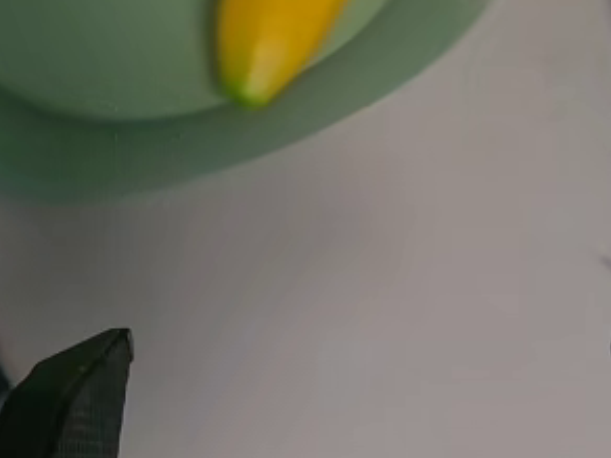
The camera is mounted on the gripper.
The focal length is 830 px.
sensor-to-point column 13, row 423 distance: 97 mm
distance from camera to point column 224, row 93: 254 mm
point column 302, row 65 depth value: 254 mm
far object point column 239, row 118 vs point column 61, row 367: point column 239, row 118
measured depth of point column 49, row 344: 229 mm
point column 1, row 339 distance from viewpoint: 226 mm
